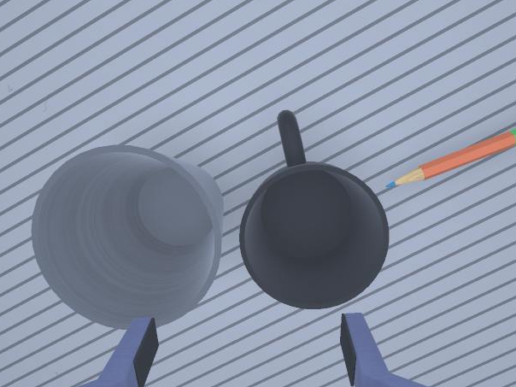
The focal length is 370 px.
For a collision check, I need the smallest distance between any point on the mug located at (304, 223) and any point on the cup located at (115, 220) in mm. 8
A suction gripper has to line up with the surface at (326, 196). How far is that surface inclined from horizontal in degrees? 0
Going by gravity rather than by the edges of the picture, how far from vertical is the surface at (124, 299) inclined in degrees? 9
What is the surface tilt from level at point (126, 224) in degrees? 81
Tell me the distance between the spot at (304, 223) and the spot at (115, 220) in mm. 115
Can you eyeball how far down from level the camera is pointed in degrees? 81
